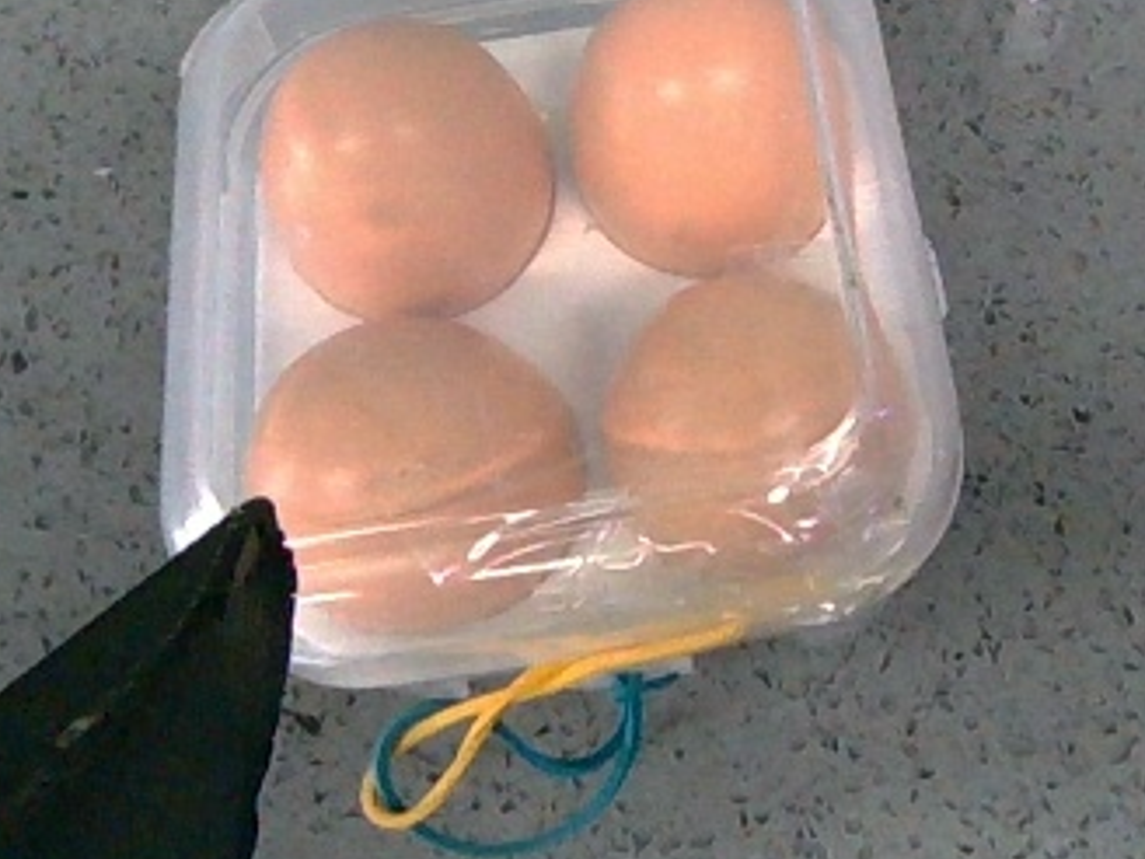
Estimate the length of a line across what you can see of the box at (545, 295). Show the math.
Physical size: about 9.8 cm
Endpoints: (168, 353), (924, 238)
Size in the image = sqrt((924 - 168)^2 + (353 - 238)^2) = 765 px
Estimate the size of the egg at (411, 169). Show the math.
Physical size: about 4.0 cm
Endpoints: (260, 169), (553, 169)
Size in the image = 553 - 260 = 293 px
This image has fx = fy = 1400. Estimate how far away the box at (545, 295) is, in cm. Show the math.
Distance from the camera = focal length * physical size / size in the image = 1400 * 9.8 / 765 = 17.9 cm
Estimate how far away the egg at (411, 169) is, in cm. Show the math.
Distance from the camera = focal length * physical size / size in the image = 1400 * 4.0 / 293 = 19.1 cm
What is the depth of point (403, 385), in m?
0.17
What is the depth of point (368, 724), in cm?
21.1
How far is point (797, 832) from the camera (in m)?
0.20
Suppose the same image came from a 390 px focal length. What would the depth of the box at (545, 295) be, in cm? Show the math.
Distance from the camera = focal length * physical size / size in the image = 390 * 9.8 / 765 = 5.0 cm
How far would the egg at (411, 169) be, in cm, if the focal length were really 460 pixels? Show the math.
Distance from the camera = focal length * physical size / size in the image = 460 * 4.0 / 293 = 6.3 cm
